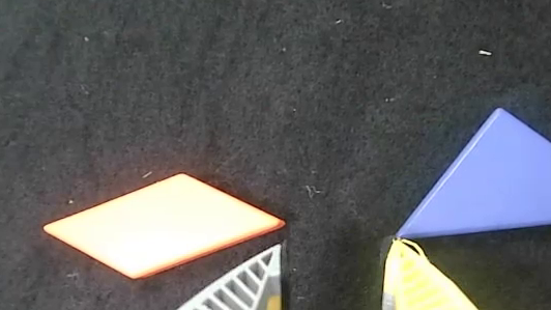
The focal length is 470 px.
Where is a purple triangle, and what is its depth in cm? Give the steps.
Pixel: (518, 188)
Endpoints: (509, 113), (520, 227)
Size in pixels = sqrt((520 - 509)^2 + (227 - 113)^2) = 115 px
Physical size ≈ 3.2 cm
Depth = focal length * physical size / size in pixels = 470 * 3.2 / 115 = 13.1 cm
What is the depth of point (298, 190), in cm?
15.3
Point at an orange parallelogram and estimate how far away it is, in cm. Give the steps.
Pixel: (161, 223)
Endpoints: (149, 185), (178, 264)
Size in pixels = sqrt((178 - 149)^2 + (264 - 185)^2) = 84 px
Physical size ≈ 2.8 cm
Depth = focal length * physical size / size in pixels = 470 * 2.8 / 84 = 15.7 cm
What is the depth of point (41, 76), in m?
0.174
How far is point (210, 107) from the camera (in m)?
0.161
